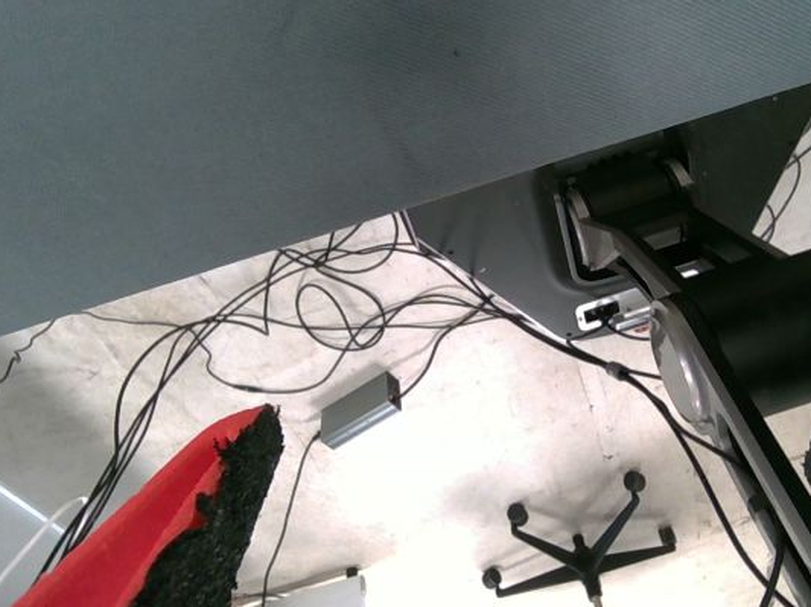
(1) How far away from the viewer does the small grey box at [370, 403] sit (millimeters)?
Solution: 1415
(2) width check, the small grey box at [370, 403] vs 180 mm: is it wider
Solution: No.
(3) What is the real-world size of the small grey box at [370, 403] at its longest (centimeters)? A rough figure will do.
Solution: 23
